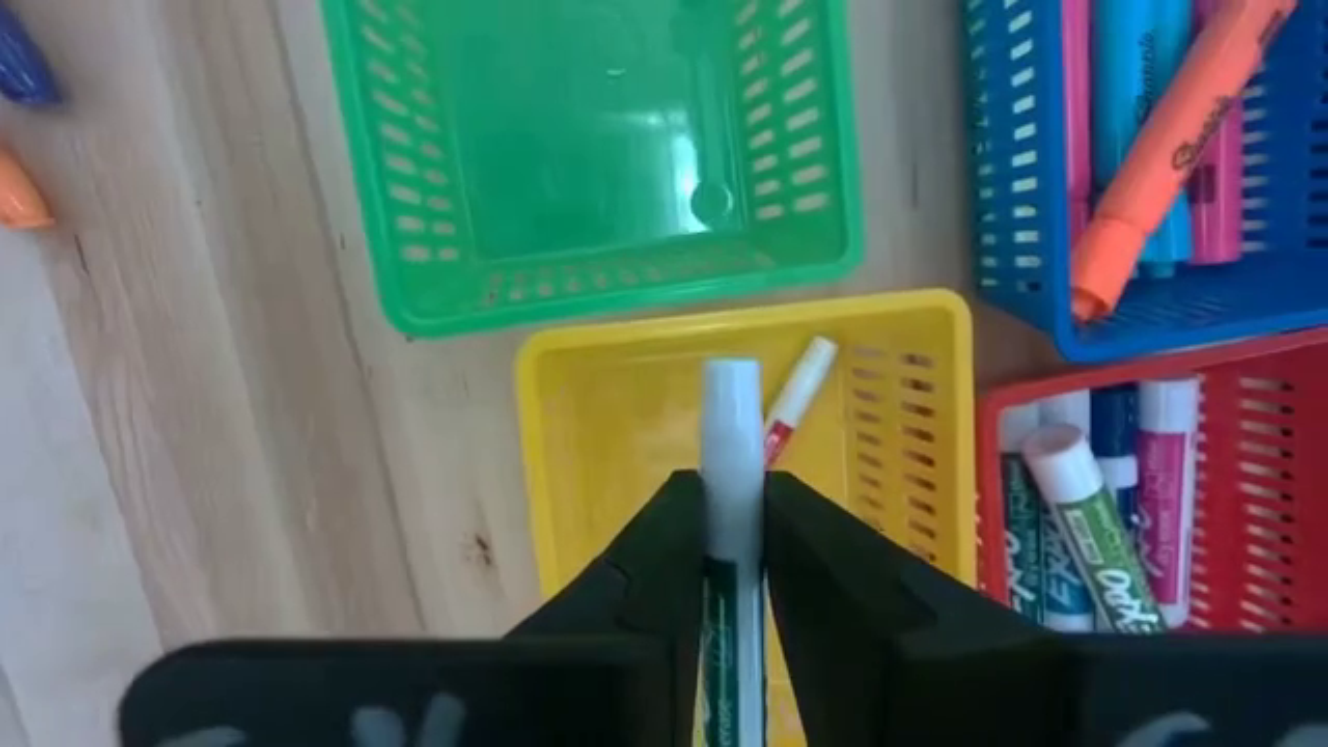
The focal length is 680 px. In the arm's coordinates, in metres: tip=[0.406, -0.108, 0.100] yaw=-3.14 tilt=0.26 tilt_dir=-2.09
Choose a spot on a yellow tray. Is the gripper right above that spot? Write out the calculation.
Yellow tray: pixel (602, 449)
Where the gripper would land: (730, 490)
Gap right in the picture ≈ -0.016 m
Gap up in the picture ≈ -0.020 m (as if seen from straight overhead; perspective puts the point's pixel above the landing spot)
Picture right, in the arm's axes = (cos(yaw), sin(yaw)) = (cos(-3.14), sin(-3.14)) = (-1.000, -0.002)
Picture up, in the arm's axes = (-sin(yaw), cos(yaw)) = (0.002, -1.000)
Move = gap right · picture right + gap up · picture up = -0.016 · (-1.000, -0.002) + (-0.020) · (0.002, -1.000) = (0.016, 0.020) m
Goal = tip + move = (0.406, -0.108) + (0.016, 0.020) = (0.422, -0.088) m
Distance to move = √(0.016² + 0.020²) = 0.026 m
Lined up (within 0.02 m)? 0.026 ≥ 0.02, so no
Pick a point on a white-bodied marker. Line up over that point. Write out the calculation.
White-bodied marker: pixel (729, 449)
Where the gripper would land: (730, 490)
Gap right in the picture ≈ -0.002 m
Gap up in the picture ≈ 0.009 m
Picture right, in the arm's axes = (cos(yaw), sin(yaw)) = (cos(-3.14), sin(-3.14)) = (-1.000, -0.002)
Picture up, in the arm's axes = (-sin(yaw), cos(yaw)) = (0.002, -1.000)
Move = gap right · picture right + gap up · picture up = -0.002 · (-1.000, -0.002) + 0.009 · (0.002, -1.000) = (0.002, -0.009) m
Goal = tip + move = (0.406, -0.108) + (0.002, -0.009) = (0.408, -0.117) m
Distance to move = √(0.002² + (-0.009)²) = 0.009 m
Lined up before moving (within 0.02 m)? 0.009 < 0.02, so yes
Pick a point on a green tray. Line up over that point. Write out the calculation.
Green tray: pixel (602, 291)
Where the gripper would land: (730, 490)
Gap right in the picture ≈ -0.018 m
Gap up in the picture ≈ 0.031 m
Picture right, in the arm's axes = (cos(yaw), sin(yaw)) = (cos(-3.14), sin(-3.14)) = (-1.000, -0.002)
Picture up, in the arm's axes = (-sin(yaw), cos(yaw)) = (0.002, -1.000)
Move = gap right · picture right + gap up · picture up = -0.018 · (-1.000, -0.002) + 0.031 · (0.002, -1.000) = (0.018, -0.031) m
Goal = tip + move = (0.406, -0.108) + (0.018, -0.031) = (0.424, -0.139) m
Distance to move = √(0.018² + (-0.031)²) = 0.036 m
Lined up before moving (within 0.02 m)? 0.036 ≥ 0.02, so no
